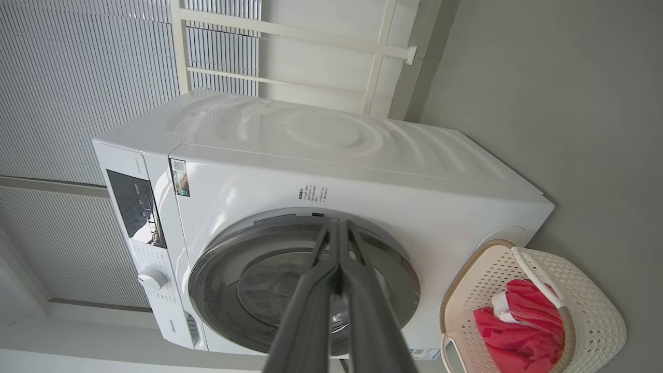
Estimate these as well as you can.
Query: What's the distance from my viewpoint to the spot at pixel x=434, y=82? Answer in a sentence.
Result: From where the picture was taken, the spot at pixel x=434, y=82 is about 40.4 inches away.
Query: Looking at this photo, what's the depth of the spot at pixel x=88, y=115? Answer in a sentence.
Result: From the lens, the spot at pixel x=88, y=115 is about 52.4 inches away.
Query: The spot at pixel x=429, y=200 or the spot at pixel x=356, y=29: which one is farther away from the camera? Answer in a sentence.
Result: Out of the spot at pixel x=429, y=200 and the spot at pixel x=356, y=29, the one further from the camera is the spot at pixel x=356, y=29.
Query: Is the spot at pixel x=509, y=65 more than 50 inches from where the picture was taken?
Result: no
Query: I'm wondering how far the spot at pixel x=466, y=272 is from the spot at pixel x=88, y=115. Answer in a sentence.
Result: The distance of the spot at pixel x=88, y=115 from the spot at pixel x=466, y=272 is about 73.9 inches.
